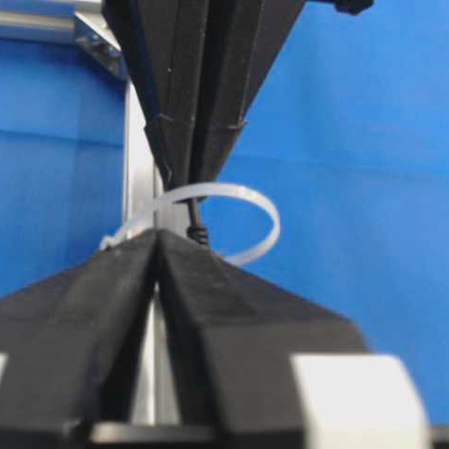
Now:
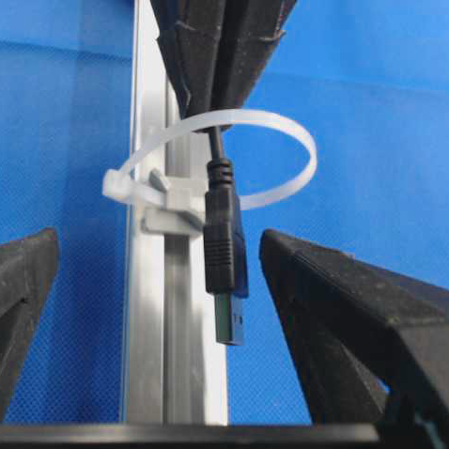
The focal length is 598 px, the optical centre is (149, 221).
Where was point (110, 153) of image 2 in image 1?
[105, 224]
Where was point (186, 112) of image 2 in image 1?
[168, 186]
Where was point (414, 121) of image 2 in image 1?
[369, 196]
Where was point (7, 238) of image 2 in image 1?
hidden
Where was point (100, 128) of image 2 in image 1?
[96, 203]
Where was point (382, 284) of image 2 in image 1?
on the gripper
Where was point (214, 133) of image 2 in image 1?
[192, 204]
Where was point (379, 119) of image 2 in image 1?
[339, 194]
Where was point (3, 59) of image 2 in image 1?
[13, 146]
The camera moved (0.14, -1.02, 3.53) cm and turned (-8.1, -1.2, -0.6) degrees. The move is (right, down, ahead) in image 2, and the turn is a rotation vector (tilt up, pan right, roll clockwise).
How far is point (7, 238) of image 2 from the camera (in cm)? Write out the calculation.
Match in image 1: hidden, so can't triangulate
Estimated depth ≈ 21.8 cm
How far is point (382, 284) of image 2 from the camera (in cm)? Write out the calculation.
Match in image 1: it moves with the camera, so can't triangulate
Estimated depth ≈ 10.2 cm
